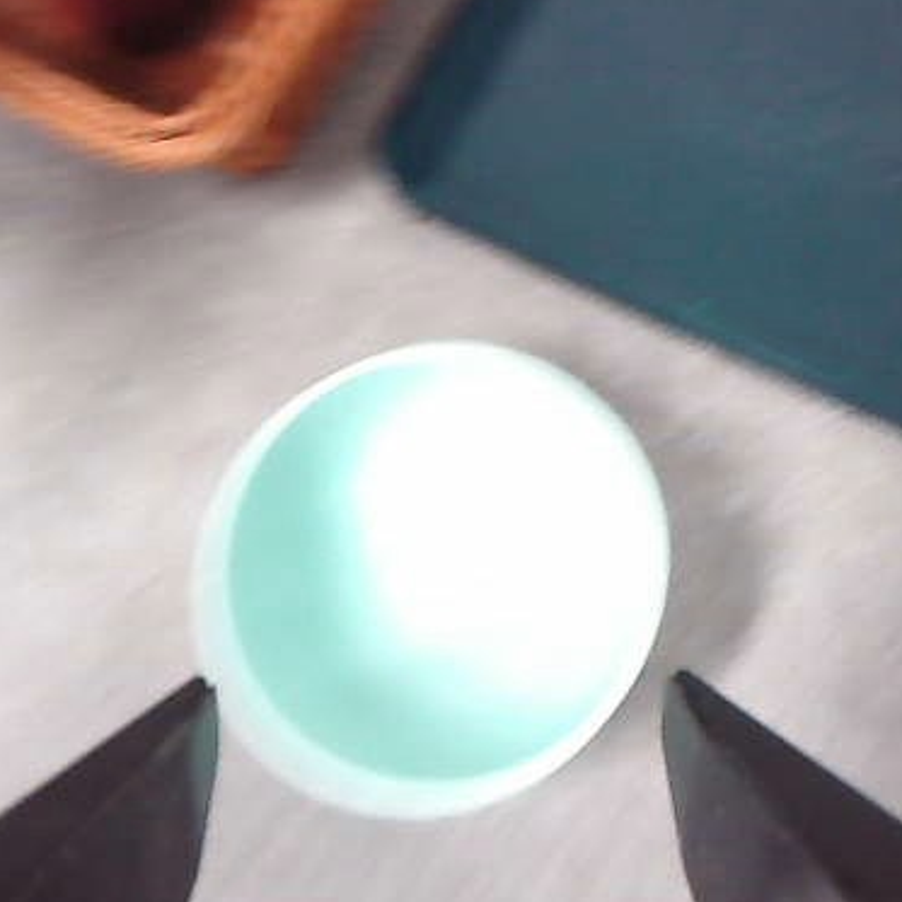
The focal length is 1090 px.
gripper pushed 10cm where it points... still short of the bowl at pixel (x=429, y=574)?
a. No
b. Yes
b
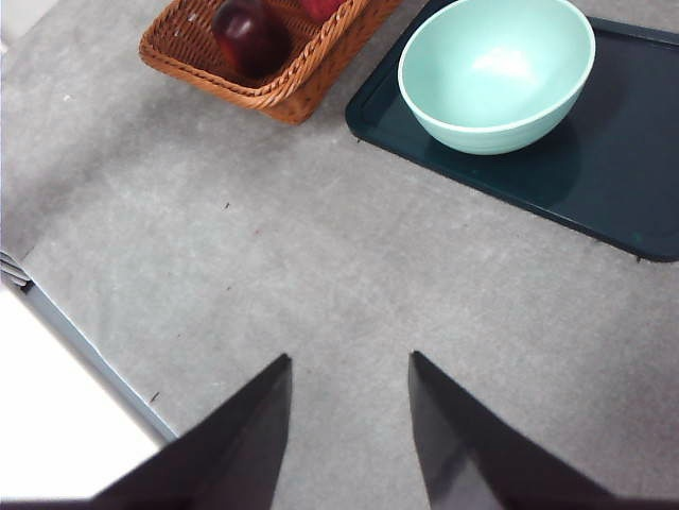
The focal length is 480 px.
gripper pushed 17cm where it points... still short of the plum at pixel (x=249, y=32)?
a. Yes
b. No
a
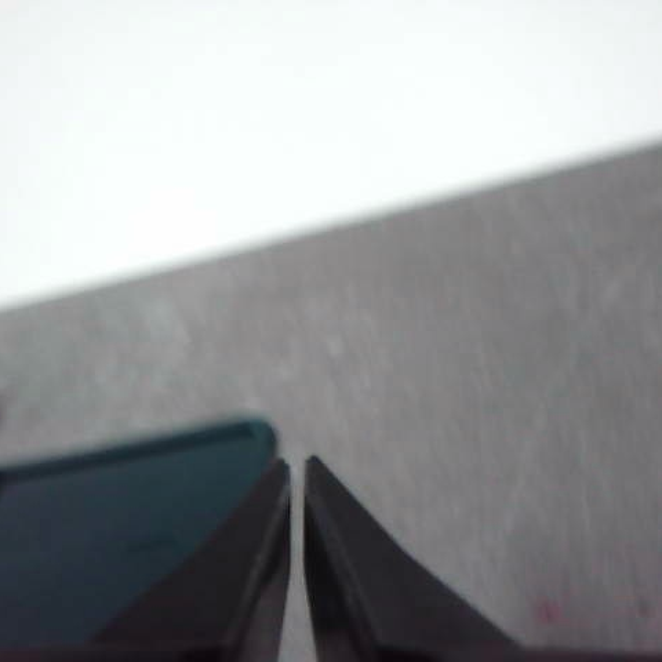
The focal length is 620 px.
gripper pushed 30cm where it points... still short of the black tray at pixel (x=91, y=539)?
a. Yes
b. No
b
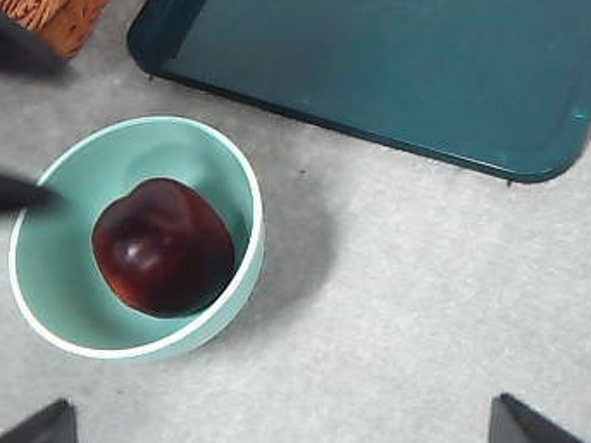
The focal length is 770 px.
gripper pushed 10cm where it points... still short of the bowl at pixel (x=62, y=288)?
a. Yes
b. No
a
